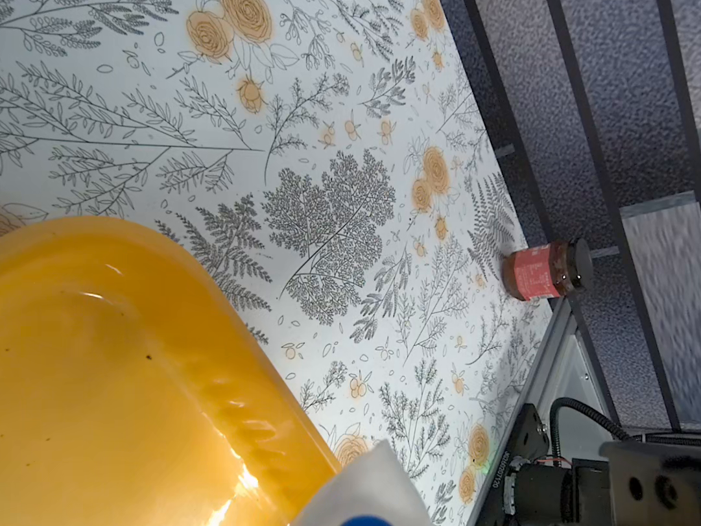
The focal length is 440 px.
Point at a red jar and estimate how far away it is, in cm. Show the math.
Location: (545, 271)
Endpoints: (541, 246), (553, 296)
Apparent size = √((553 - 541)² + (296 - 246)²) = 51 px
True size ≈ 5.4 cm
Depth = focal length · true size / apparent size = 440 · 5.4 / 51 = 46.6 cm
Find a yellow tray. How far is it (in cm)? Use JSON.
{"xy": [61, 377], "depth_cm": 19.7}
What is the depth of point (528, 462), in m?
0.482
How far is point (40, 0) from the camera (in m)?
0.209
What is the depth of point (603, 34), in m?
0.469
